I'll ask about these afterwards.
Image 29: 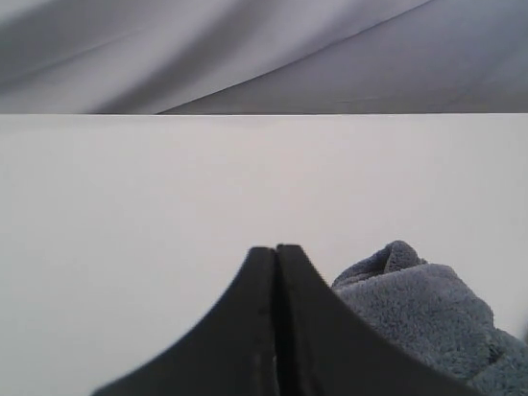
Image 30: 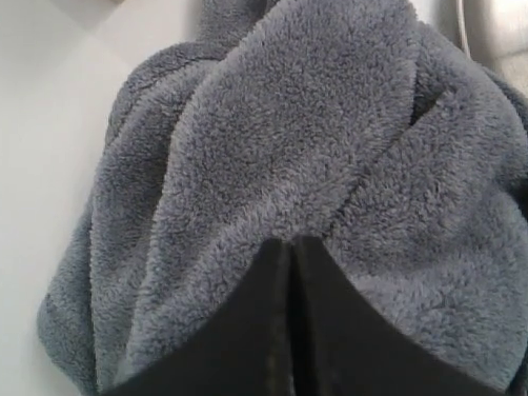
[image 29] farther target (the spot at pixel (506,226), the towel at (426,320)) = The spot at pixel (506,226).
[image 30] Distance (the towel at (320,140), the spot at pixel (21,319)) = 7.2 in.
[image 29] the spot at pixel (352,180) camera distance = 20.6 in.
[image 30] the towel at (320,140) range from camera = 7.8 in.
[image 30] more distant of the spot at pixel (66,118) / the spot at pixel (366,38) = The spot at pixel (66,118).
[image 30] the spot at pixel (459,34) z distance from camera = 10.6 in.
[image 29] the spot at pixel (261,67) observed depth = 41.8 in.
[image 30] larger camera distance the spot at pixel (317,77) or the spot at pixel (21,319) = The spot at pixel (21,319).
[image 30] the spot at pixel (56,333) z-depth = 10.0 in.
